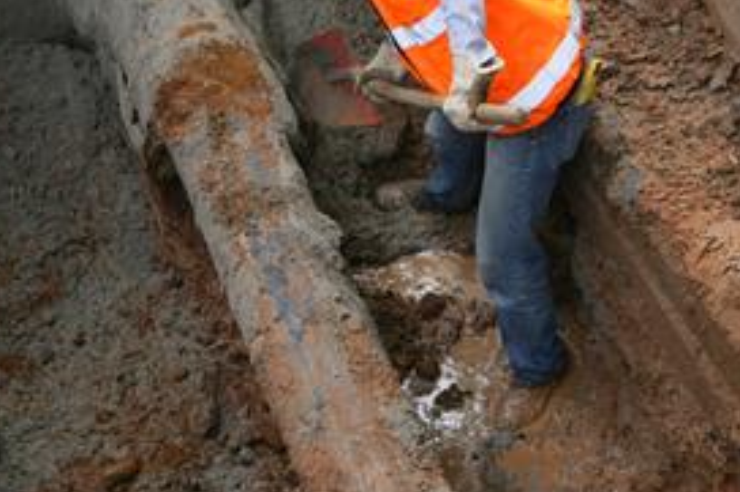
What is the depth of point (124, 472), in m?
3.90
